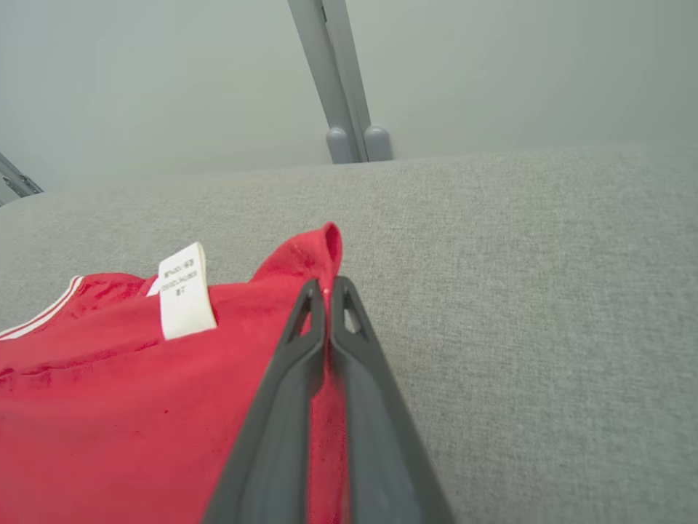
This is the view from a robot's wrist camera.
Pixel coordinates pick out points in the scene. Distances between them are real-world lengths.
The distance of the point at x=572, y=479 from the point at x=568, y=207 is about 15 centimeters.
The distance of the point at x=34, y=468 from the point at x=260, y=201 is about 23 centimeters.
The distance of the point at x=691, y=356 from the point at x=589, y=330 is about 4 centimeters.
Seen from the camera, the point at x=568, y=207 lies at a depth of 23 centimeters.
